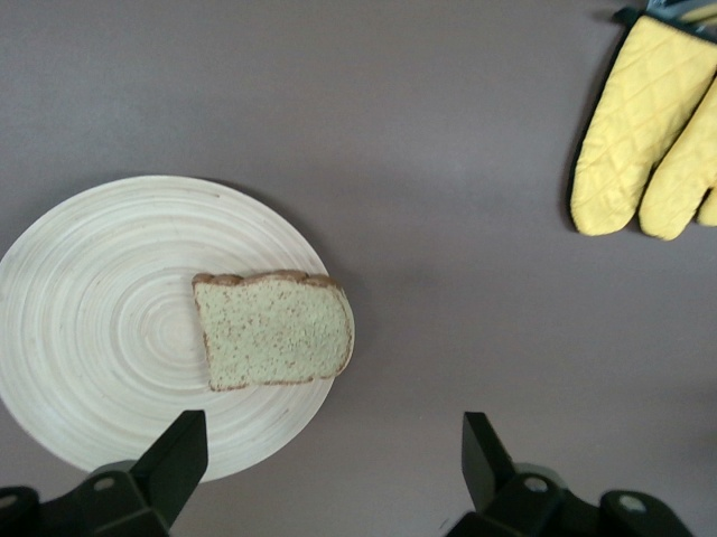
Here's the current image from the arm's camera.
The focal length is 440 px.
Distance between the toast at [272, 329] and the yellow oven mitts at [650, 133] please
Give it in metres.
0.467 m
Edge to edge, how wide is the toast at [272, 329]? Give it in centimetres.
14.4 cm
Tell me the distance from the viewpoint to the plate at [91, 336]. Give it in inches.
15.8 in
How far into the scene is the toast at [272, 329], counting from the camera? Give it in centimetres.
41.0 cm
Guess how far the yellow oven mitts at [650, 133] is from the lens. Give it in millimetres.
486 mm
